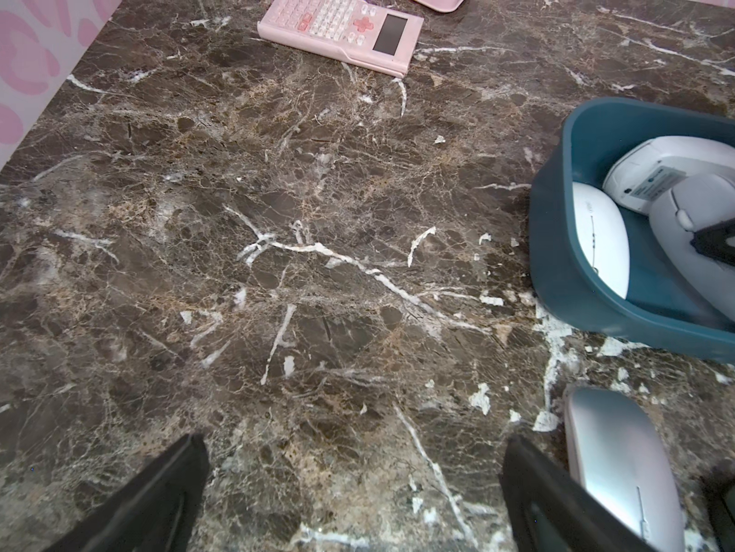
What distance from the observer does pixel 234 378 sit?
205mm

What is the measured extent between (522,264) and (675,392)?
0.131 meters

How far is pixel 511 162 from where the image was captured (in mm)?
294

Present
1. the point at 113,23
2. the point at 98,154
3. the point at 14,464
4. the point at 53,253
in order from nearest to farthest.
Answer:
the point at 14,464 → the point at 53,253 → the point at 98,154 → the point at 113,23

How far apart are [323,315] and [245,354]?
6.0 cm

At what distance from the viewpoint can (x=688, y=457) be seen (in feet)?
0.716

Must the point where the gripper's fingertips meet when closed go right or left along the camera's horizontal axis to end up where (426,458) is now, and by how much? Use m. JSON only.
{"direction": "right", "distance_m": 0.042}

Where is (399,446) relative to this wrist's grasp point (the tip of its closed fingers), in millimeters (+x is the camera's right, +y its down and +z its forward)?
(25, 53, 106)

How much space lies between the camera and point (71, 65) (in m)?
0.330

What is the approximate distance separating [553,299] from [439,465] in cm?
13.1

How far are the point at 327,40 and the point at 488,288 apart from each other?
27.6 cm

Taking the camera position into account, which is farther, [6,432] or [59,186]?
[59,186]

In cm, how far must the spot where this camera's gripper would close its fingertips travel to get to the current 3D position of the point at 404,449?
12.2

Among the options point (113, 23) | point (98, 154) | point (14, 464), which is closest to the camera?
point (14, 464)

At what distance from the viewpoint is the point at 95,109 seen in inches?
10.76

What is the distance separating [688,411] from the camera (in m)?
0.229

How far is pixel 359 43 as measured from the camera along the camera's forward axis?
0.311 meters

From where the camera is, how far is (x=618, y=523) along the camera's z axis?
67 millimetres

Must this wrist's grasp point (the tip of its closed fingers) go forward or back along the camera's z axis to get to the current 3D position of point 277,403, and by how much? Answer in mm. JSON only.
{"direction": "forward", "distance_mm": 108}

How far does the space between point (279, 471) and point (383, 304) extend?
0.123m

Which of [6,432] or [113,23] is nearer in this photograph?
[6,432]

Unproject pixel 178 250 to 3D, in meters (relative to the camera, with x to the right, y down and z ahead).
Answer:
(-0.148, -0.019, 0.234)

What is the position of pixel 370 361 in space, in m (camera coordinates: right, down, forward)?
(0.001, 0.056, 0.218)

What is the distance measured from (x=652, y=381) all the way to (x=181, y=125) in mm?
429

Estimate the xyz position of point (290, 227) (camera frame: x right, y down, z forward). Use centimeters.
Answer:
(-6.4, -3.7, 25.0)

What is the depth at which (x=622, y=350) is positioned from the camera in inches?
9.46

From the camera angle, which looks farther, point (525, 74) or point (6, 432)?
point (525, 74)
